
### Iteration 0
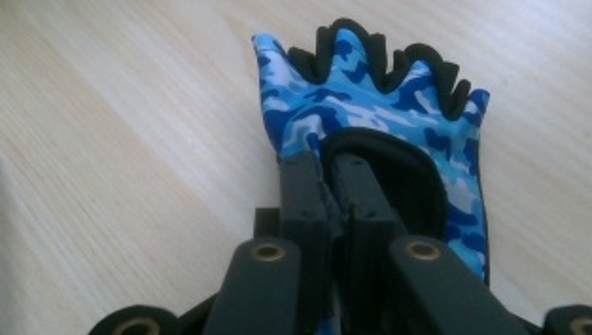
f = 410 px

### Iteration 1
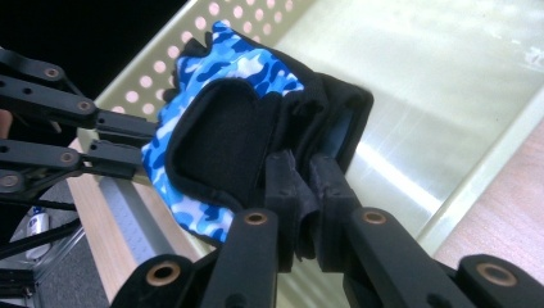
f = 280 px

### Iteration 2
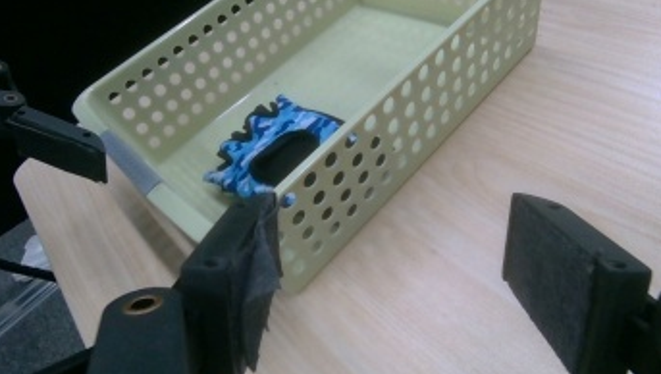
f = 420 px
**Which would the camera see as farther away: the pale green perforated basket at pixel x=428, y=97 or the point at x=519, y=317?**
pale green perforated basket at pixel x=428, y=97

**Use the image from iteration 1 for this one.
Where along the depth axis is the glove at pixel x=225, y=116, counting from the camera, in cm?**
10.9

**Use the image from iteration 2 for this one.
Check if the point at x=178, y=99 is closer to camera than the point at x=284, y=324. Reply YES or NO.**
NO

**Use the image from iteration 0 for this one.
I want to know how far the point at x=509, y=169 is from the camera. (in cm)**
16.1

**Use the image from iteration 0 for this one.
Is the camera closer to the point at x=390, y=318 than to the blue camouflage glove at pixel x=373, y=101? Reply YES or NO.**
YES

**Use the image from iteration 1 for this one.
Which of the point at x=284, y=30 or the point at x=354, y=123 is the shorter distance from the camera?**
point at x=354, y=123

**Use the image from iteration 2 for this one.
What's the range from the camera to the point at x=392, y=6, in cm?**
39.8

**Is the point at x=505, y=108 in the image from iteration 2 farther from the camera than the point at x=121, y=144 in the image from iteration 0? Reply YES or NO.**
YES

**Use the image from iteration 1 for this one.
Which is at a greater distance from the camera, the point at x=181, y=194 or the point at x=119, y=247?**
point at x=119, y=247

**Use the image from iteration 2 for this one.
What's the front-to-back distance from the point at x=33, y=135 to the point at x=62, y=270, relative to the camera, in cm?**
13.9

